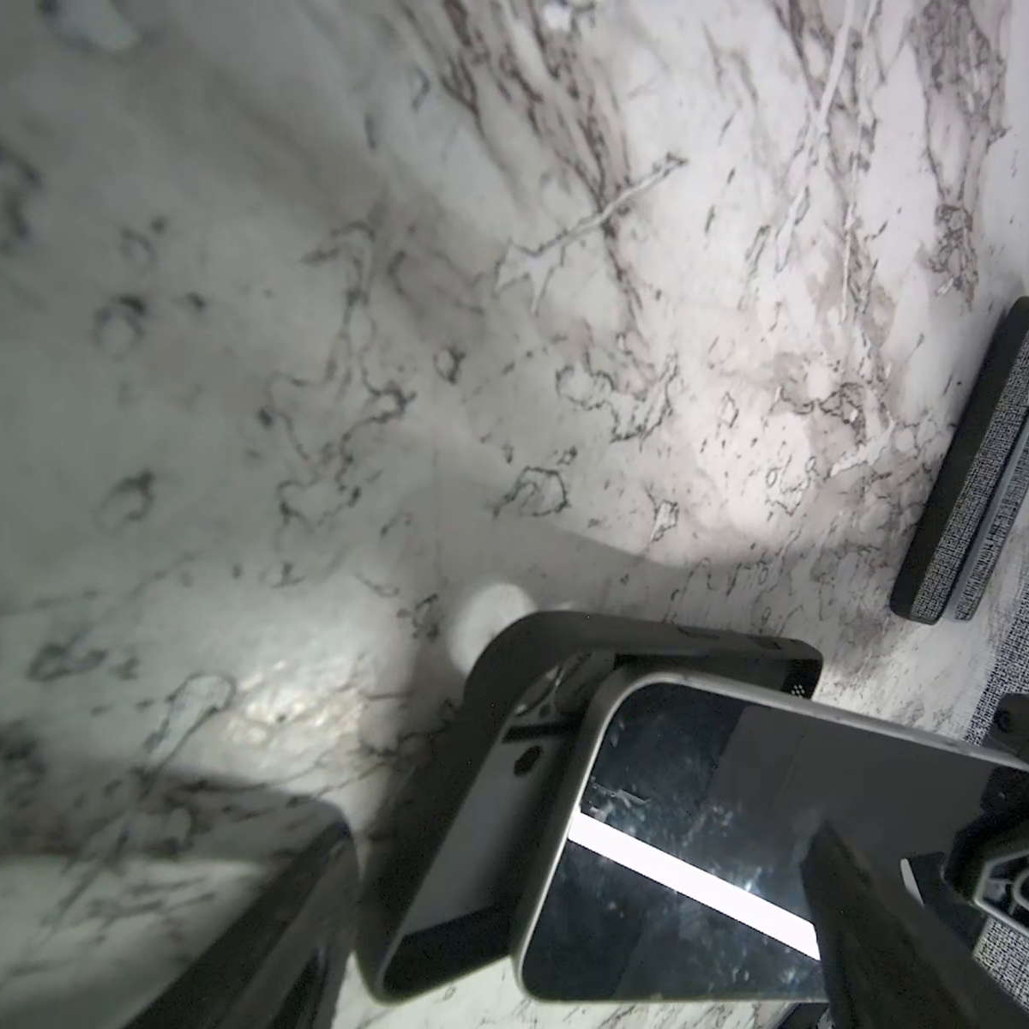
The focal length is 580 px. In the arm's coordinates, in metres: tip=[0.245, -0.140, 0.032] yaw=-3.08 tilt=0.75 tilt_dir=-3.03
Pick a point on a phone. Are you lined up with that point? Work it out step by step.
Phone: at (712, 769)
Spot straight below the gripper: (522, 809)
Offset right in the image ~ 0.036 m
Offset up in the image ~ -0.004 m
Image right, in the arm's axes = (cos(yaw), sin(yaw)) = (cos(-3.08), sin(-3.08)) = (-0.998, -0.062)
Image up, in the arm's axes = (-sin(yaw), cos(yaw)) = (0.062, -0.998)
Move = offset right * image right + offset up * image up = 0.036 * (-0.998, -0.062) + (-0.004) * (0.062, -0.998) = (-0.036, 0.002) m
Target = tip + move = (0.245, -0.140) + (-0.036, 0.002) = (0.209, -0.138) m
Distance to move = sqrt((-0.036)**2 + 0.002**2) = 0.036 m
Lined up (within 0.02 m)? 0.036 >= 0.02, so no
